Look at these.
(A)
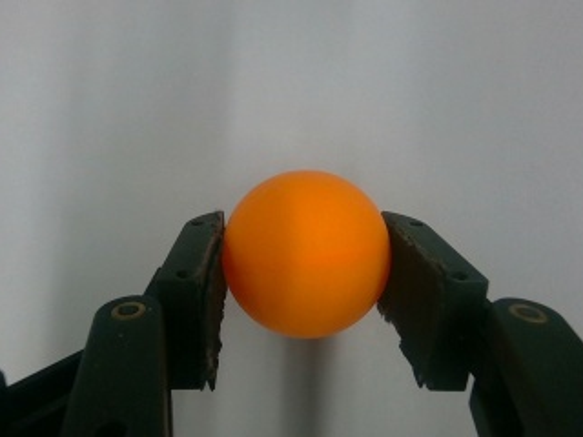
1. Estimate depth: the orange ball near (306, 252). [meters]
About 0.073m.
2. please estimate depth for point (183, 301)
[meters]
Depth: 0.065m.
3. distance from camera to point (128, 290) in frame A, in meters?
It's about 0.143m away.
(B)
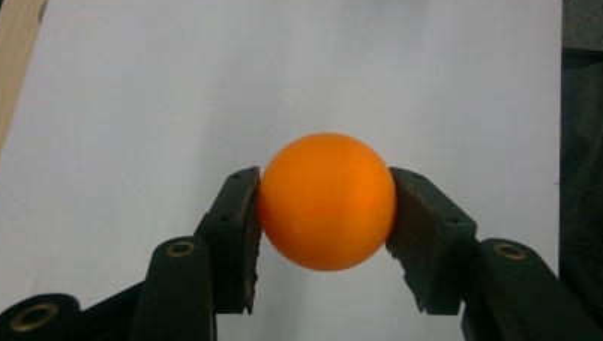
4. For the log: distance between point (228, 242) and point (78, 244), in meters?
Just about 0.307m.
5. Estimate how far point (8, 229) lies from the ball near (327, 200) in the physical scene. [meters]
Somewhere around 0.385m.
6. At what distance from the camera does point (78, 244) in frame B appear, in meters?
0.297m from the camera.
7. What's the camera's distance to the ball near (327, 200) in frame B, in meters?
0.075m or so.
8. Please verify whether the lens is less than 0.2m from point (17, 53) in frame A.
yes
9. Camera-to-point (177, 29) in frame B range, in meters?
I'd say 0.323m.
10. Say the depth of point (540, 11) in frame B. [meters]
Roughly 0.261m.
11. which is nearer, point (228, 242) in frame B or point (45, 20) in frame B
Pretty sure it's point (228, 242) in frame B.
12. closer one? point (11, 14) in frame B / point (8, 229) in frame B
That's point (8, 229) in frame B.
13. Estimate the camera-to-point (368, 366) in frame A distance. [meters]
Approximately 0.139m.
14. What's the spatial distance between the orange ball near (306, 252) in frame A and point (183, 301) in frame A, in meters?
Around 0.024m, point to point.
